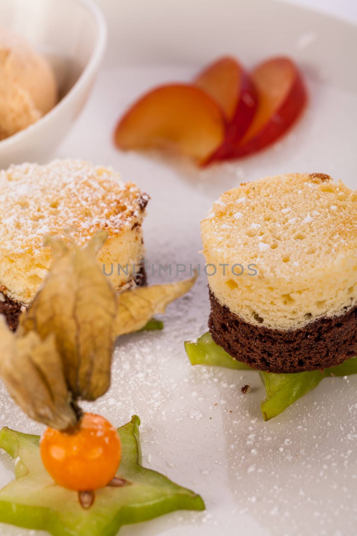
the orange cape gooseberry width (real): 0.7 inches
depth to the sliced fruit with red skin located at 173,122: 13.7 inches
